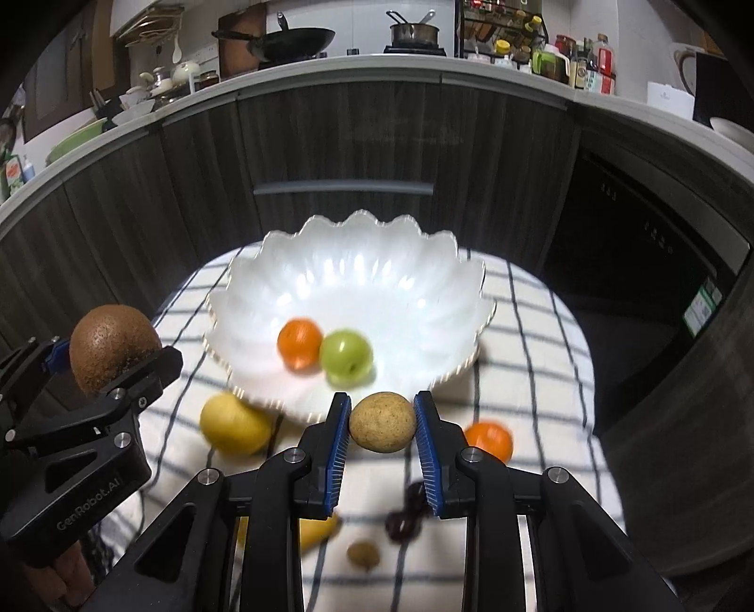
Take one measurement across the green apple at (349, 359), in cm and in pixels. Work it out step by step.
Physical size ~ 4.7 cm
Opposite edges: (319, 359), (373, 359)
Size in pixels = 373 - 319 = 54 px
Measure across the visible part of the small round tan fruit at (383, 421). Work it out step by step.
Physical size ~ 2.4 cm
Opposite edges: (383, 391), (383, 453)
Size in pixels = 453 - 391 = 62 px
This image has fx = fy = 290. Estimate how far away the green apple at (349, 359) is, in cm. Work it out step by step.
Depth = focal length * physical size / size in pixels = 290 * 4.7 / 54 = 25.2 cm
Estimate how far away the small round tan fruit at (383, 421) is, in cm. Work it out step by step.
Depth = focal length * physical size / size in pixels = 290 * 2.4 / 62 = 11.2 cm
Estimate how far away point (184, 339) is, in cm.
31.0
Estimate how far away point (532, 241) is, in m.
0.837
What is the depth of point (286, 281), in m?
0.351
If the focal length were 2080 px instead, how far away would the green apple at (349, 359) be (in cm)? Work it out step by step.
Depth = focal length * physical size / size in pixels = 2080 * 4.7 / 54 = 181.0 cm
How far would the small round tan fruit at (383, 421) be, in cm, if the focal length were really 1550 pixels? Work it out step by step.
Depth = focal length * physical size / size in pixels = 1550 * 2.4 / 62 = 60.0 cm
